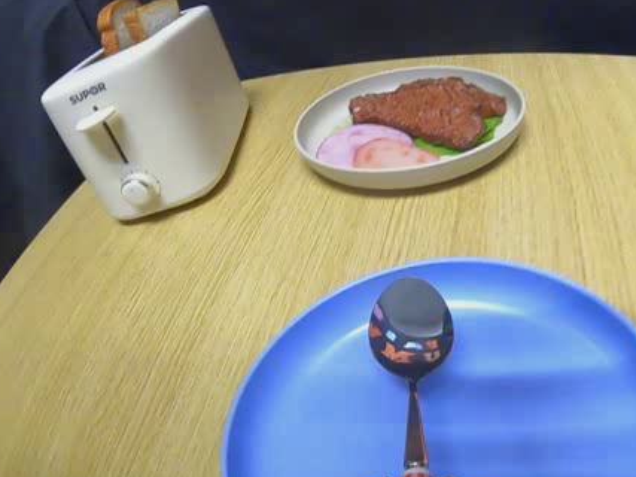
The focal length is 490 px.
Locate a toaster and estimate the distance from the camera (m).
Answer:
(148, 112), 0.379 m

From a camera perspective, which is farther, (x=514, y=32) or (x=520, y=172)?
(x=514, y=32)

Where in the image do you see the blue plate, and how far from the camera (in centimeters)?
(554, 403), 19.4 centimeters

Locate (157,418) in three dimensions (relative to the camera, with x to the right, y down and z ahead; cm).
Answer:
(-10.2, 11.9, 26.7)

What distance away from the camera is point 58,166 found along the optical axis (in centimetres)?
87.9

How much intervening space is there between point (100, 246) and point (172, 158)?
5.04 inches

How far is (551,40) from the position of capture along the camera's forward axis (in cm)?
59.3

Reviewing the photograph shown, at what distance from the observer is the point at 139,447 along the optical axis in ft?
0.827

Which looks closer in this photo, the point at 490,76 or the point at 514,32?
the point at 490,76

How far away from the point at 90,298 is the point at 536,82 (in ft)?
1.707

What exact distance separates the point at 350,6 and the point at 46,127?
0.613m

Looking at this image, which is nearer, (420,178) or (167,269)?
(420,178)

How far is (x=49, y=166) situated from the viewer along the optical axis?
0.868 metres

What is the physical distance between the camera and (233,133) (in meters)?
0.502

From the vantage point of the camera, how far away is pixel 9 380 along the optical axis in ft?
1.109

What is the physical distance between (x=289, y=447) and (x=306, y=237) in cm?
18.6

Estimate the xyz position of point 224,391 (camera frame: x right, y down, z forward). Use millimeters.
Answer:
(-58, 99, 269)

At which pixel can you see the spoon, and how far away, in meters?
(413, 358), 0.198 meters

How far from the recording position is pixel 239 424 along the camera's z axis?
218mm

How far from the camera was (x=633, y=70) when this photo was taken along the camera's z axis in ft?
1.539
